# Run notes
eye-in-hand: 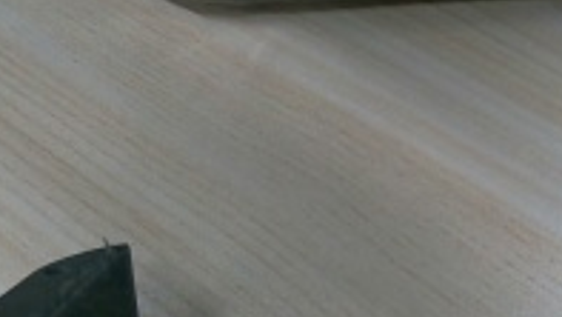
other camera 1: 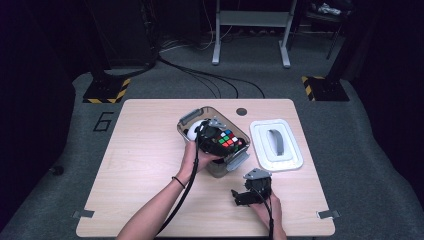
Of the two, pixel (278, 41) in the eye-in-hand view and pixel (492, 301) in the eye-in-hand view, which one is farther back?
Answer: It's pixel (278, 41) in the eye-in-hand view.
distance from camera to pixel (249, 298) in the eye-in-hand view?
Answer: Around 10.3cm.
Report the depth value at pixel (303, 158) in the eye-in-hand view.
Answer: It's 11.6cm away.
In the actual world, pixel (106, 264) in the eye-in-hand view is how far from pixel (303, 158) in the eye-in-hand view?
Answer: Straight line: 4.8cm.
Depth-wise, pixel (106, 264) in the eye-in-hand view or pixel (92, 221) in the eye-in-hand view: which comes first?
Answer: Pixel (106, 264) in the eye-in-hand view is closer to the camera.
